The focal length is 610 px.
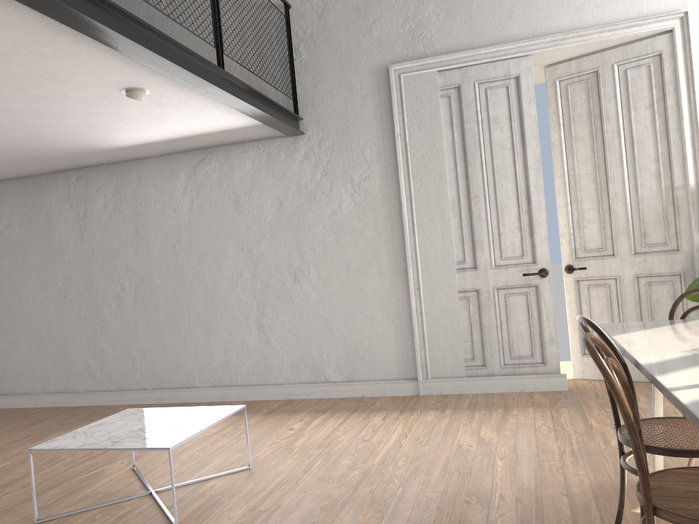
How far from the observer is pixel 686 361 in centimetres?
197

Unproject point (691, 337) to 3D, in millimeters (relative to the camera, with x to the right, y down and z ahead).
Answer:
(1375, 283, 2436)

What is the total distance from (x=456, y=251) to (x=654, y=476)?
3497 mm

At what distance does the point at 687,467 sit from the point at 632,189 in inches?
141

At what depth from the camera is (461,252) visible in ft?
17.3

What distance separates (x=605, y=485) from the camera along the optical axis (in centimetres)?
298

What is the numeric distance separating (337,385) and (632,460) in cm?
280

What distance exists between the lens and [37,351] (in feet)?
21.3

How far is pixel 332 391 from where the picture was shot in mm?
5570

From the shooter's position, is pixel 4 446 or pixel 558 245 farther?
pixel 558 245

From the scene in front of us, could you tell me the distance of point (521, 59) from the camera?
16.7ft

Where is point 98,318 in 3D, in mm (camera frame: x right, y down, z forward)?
(-2597, 529, 6268)

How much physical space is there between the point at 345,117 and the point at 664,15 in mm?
2680

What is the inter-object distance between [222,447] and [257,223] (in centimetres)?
225

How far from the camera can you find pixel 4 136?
4.77 m

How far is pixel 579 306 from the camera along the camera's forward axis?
5366 mm

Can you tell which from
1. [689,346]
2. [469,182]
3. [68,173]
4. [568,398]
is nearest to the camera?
[689,346]

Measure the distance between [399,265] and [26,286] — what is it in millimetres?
4071

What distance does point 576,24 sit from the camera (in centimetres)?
495

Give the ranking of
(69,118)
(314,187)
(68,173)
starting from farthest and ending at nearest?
(68,173)
(314,187)
(69,118)

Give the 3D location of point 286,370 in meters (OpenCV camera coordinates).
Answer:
(-0.60, 0.97, 5.72)

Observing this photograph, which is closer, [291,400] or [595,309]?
[595,309]

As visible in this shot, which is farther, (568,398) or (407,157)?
(407,157)
